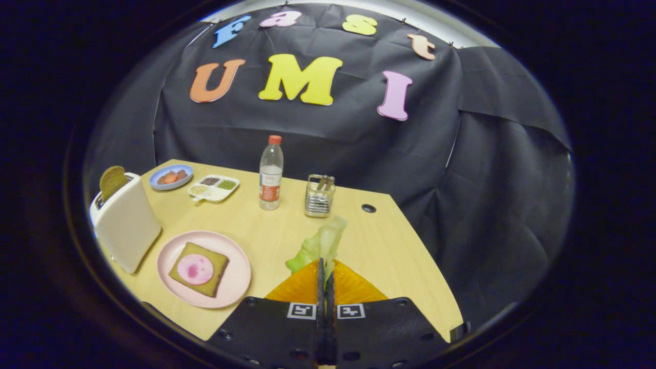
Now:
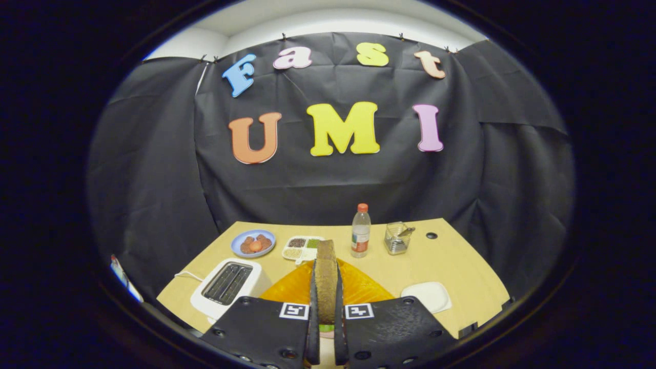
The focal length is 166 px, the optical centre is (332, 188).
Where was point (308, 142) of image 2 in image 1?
[260, 86]
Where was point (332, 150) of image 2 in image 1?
[281, 96]
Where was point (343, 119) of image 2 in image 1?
[302, 68]
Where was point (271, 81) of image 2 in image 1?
[251, 35]
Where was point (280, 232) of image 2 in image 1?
[201, 170]
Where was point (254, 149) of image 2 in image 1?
[208, 89]
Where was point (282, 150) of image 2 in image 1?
[233, 92]
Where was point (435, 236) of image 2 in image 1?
[373, 210]
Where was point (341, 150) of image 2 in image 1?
[290, 97]
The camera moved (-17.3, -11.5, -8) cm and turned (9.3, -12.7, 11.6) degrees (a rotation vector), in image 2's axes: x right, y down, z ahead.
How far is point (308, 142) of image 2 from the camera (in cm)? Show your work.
Same point in image 1: (260, 86)
Lens distortion: too large to triangulate
Depth by eye ≈ 80.5 cm
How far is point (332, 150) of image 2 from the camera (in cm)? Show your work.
Same point in image 1: (281, 96)
Lens distortion: too large to triangulate
Depth by eye ≈ 82.0 cm
